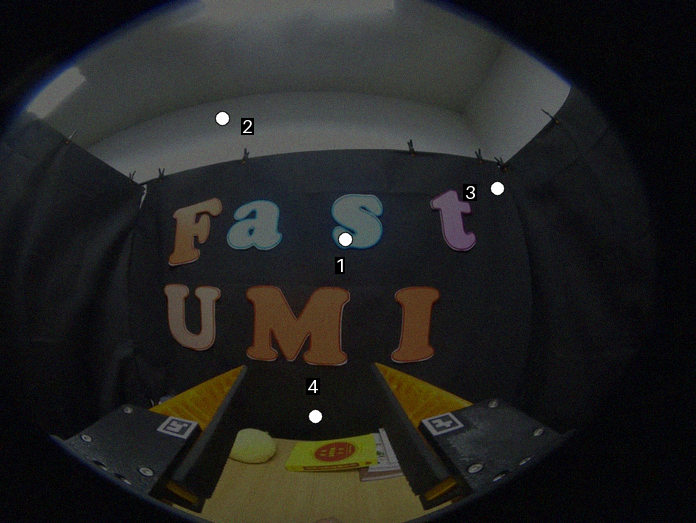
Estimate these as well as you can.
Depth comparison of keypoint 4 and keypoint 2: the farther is keypoint 2.
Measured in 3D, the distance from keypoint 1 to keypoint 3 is seven hundred seventy-five millimetres.
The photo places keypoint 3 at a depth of nine hundred five millimetres.
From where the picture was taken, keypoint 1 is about eight hundred eighty-nine millimetres away.
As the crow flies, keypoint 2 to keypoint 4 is two thousand six hundred six millimetres.
